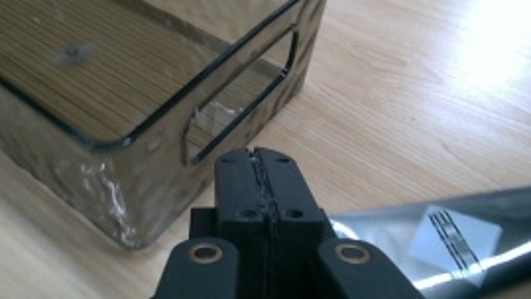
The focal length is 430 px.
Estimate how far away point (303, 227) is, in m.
0.076
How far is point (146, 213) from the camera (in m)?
0.173
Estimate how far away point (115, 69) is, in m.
0.266
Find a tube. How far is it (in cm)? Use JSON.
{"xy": [510, 231], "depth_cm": 17.6}
